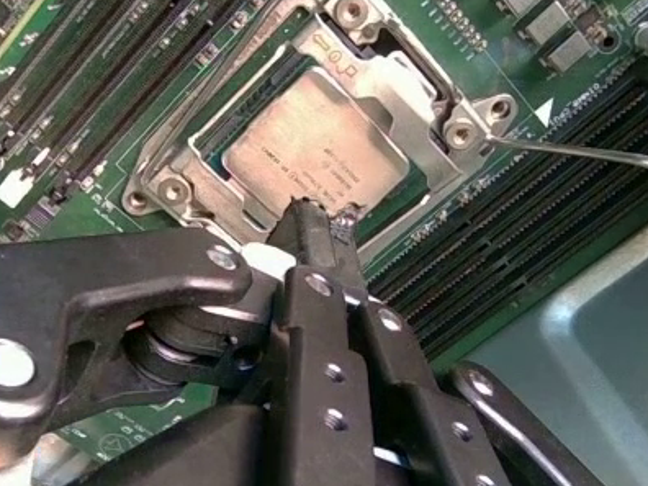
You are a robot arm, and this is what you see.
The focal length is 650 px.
### Could you work out the distance between the spot at pixel (x=123, y=308) and the cpu cover at (x=411, y=81)?
Measured point to point, the spot at pixel (x=123, y=308) and the cpu cover at (x=411, y=81) are 10.9 centimetres apart.

### Is the spot at pixel (x=33, y=151) nearer the camera than the spot at pixel (x=9, y=256) is?
Nope

### What distance separates the spot at pixel (x=611, y=478) from the camera?
From the look of it, the spot at pixel (x=611, y=478) is 16.6 centimetres from the camera.

### What's the depth of the spot at pixel (x=395, y=193) in this frame?
The spot at pixel (x=395, y=193) appears at a camera distance of 19.8 centimetres.

### Estimate the distance that separates the spot at pixel (x=9, y=256) and the spot at pixel (x=33, y=151).
The real-world distance between the spot at pixel (x=9, y=256) and the spot at pixel (x=33, y=151) is approximately 10.6 centimetres.

